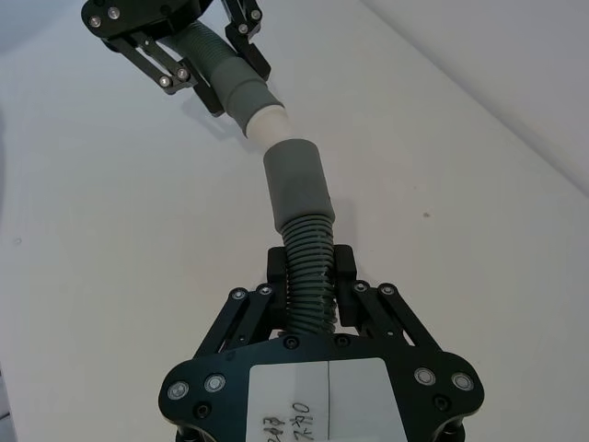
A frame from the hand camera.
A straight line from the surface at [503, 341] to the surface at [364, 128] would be 249 millimetres long.
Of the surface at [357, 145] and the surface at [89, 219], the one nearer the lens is the surface at [89, 219].
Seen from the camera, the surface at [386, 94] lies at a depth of 432 millimetres.
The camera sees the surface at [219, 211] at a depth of 339 millimetres.
